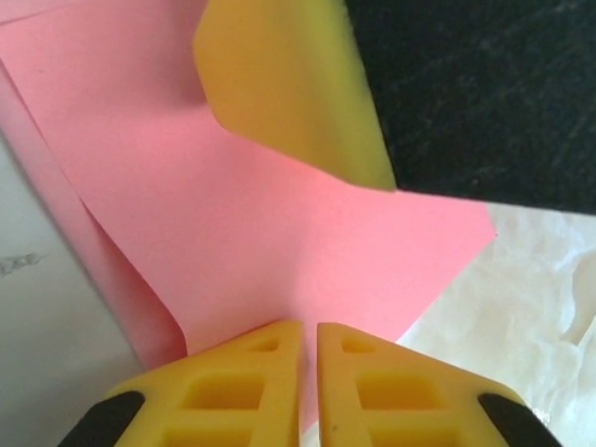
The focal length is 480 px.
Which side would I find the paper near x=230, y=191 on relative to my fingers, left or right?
left

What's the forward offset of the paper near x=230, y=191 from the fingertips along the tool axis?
approx. 9 millimeters

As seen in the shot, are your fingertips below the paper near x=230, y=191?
yes

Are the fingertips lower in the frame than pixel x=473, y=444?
no

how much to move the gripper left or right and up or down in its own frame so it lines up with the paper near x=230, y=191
left: 15 millimeters, up: 29 millimeters

